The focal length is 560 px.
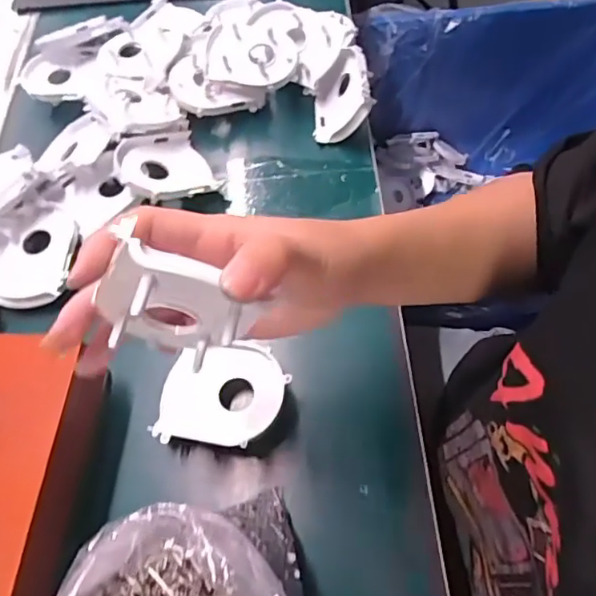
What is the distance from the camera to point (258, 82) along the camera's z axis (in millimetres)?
481

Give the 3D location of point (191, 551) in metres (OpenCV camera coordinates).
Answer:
(-0.047, 0.113, 0.274)

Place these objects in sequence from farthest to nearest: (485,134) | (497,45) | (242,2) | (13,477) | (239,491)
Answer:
(485,134)
(497,45)
(242,2)
(239,491)
(13,477)

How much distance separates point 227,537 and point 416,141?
0.801m

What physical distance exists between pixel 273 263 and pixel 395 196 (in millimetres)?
754

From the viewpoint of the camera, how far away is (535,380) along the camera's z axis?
0.247 m

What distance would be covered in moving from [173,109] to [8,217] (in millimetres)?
161

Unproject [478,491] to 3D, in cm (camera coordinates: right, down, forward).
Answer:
(10.8, 11.3, 34.4)

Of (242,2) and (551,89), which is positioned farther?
(551,89)

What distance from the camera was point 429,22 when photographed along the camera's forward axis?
767 mm

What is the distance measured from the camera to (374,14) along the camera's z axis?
2.561ft

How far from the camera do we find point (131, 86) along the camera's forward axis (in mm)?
486

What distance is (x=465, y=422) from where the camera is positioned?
1.121 feet

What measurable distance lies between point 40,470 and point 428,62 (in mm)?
761

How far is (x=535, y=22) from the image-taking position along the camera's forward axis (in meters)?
0.759

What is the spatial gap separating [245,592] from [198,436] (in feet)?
0.384

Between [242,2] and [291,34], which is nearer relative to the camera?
[291,34]

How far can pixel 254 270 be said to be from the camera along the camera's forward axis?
0.670 ft

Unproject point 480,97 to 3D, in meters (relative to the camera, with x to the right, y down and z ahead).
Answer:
(0.301, -0.332, 0.869)

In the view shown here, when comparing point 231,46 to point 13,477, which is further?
point 231,46

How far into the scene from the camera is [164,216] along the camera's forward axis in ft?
0.793

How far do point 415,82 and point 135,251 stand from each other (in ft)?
2.547

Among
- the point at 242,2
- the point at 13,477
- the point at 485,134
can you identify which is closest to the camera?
the point at 13,477
